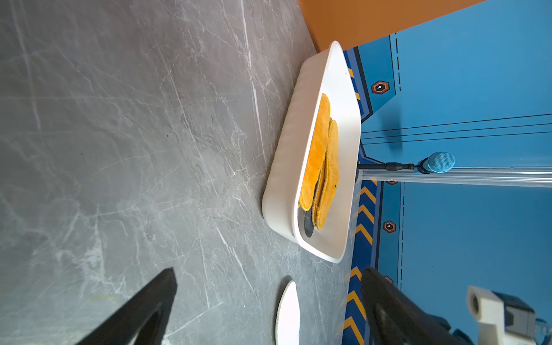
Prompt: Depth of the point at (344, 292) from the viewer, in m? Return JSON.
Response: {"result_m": 0.646}

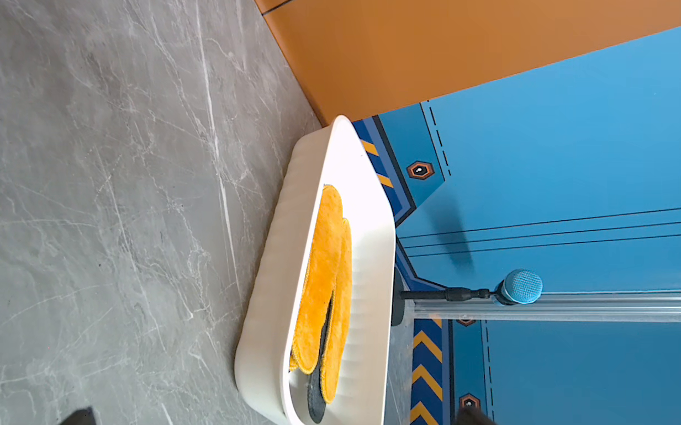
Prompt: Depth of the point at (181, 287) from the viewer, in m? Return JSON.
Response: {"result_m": 0.292}

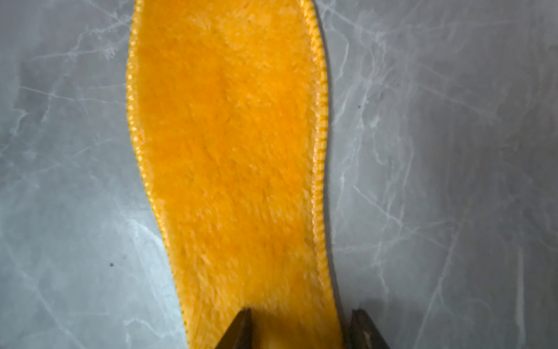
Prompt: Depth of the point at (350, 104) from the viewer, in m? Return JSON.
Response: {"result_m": 0.104}

